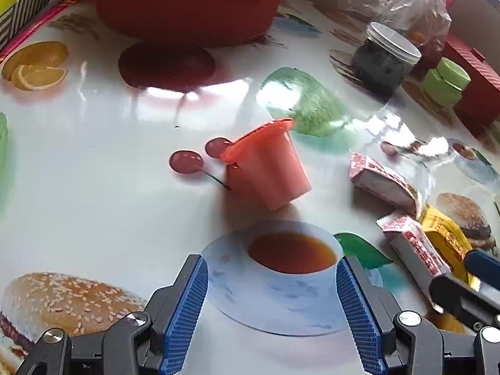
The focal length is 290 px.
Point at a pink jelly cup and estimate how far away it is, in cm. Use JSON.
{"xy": [265, 153], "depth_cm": 15.1}
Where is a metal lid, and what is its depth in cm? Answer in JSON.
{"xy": [392, 41], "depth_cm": 27.3}
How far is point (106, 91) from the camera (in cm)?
18.1
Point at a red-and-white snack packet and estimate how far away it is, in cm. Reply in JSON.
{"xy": [368, 175], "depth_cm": 19.8}
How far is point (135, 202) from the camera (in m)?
0.146
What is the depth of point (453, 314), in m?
0.126
